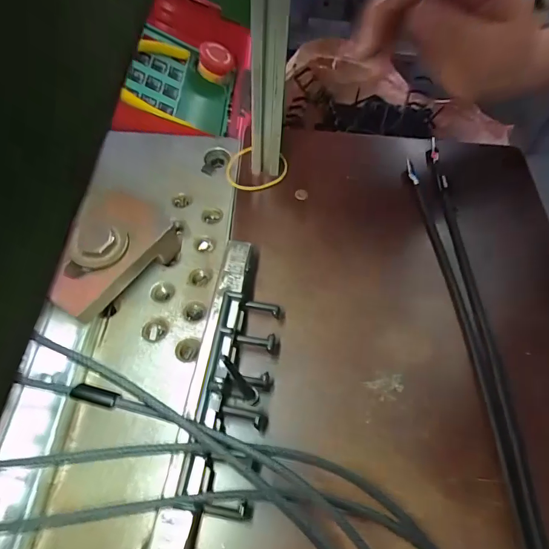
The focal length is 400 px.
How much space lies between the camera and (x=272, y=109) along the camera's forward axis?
9.95 inches

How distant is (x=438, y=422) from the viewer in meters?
0.211

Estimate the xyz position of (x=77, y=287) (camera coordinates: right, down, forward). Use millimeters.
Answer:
(-105, 7, 215)

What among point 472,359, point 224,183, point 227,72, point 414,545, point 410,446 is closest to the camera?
point 414,545

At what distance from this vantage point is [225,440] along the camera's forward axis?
6.73 inches

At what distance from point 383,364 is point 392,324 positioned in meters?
0.028

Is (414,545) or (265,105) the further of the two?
(265,105)

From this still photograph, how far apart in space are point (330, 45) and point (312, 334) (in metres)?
0.618

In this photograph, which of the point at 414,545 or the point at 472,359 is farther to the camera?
the point at 472,359

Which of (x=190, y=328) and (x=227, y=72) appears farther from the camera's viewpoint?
(x=227, y=72)

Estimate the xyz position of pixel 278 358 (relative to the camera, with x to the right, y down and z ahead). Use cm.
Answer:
(0.2, 4.8, 22.8)

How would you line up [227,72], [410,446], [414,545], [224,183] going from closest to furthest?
1. [414,545]
2. [410,446]
3. [224,183]
4. [227,72]

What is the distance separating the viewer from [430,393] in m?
0.220

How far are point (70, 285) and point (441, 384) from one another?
0.689 feet

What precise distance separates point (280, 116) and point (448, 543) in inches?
9.87

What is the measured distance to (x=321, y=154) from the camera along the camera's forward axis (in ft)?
0.998

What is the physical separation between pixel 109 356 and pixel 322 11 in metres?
1.455

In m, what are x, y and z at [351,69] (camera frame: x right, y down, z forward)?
(0.141, -0.372, 0.723)

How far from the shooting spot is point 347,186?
299 millimetres

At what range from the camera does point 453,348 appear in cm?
23.4

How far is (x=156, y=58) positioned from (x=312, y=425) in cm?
38.6

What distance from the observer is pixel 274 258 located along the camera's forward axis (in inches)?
11.14

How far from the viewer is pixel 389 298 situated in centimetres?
25.2
